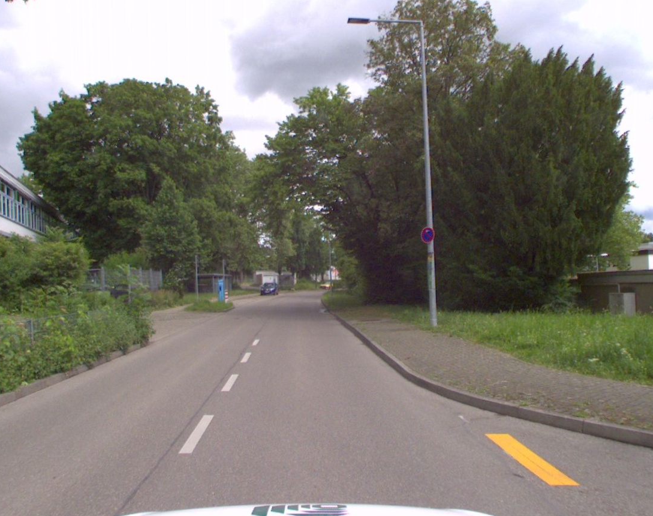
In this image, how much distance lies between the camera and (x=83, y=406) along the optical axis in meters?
7.24

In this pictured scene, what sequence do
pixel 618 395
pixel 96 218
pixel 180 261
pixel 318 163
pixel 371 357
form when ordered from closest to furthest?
1. pixel 618 395
2. pixel 371 357
3. pixel 318 163
4. pixel 180 261
5. pixel 96 218

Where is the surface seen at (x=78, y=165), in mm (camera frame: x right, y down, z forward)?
(-21414, -7861, 49274)

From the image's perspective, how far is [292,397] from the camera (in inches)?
304

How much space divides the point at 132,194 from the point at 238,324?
34169 millimetres

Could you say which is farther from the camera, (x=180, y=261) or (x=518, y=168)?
(x=180, y=261)

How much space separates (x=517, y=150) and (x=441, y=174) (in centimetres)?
251

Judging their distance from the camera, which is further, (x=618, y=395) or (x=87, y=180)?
(x=87, y=180)

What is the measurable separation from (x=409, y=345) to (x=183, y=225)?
2918 centimetres

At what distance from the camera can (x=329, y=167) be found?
3150 cm

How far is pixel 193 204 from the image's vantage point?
170ft

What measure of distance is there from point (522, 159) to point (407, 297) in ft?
54.7

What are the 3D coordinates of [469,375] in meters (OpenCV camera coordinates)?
(2.07, 1.71, 8.60)

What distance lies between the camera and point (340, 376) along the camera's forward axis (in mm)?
9554

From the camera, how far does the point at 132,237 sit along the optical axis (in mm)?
52655

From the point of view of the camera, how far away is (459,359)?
10146mm

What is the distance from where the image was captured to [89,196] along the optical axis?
50.2 metres

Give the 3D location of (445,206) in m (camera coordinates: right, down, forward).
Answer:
(3.89, -1.67, 19.64)

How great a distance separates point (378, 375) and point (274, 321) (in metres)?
13.4

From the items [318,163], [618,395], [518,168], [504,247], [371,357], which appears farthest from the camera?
[318,163]

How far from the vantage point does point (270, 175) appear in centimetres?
2829

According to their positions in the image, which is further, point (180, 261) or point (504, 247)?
point (180, 261)

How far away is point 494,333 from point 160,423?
783cm
